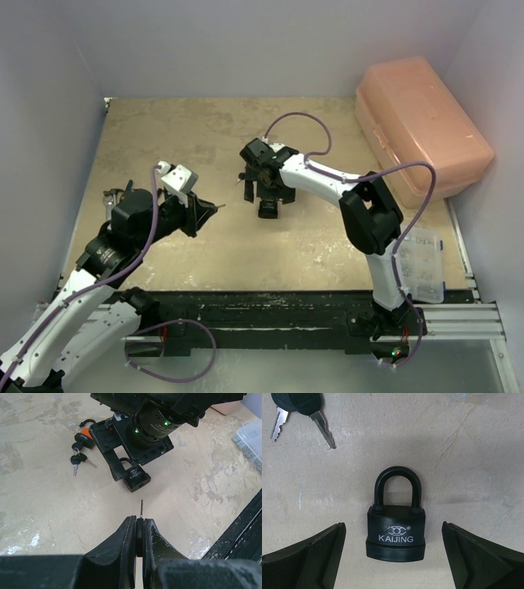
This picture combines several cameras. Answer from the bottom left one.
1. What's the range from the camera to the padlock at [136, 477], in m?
That's 0.409m.
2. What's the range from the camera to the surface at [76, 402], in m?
That's 0.516m.
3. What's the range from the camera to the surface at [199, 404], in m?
That's 0.176m.
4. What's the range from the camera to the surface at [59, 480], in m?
That's 0.414m.
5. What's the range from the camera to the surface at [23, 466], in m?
That's 0.418m.
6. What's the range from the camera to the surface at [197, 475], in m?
That's 0.462m.
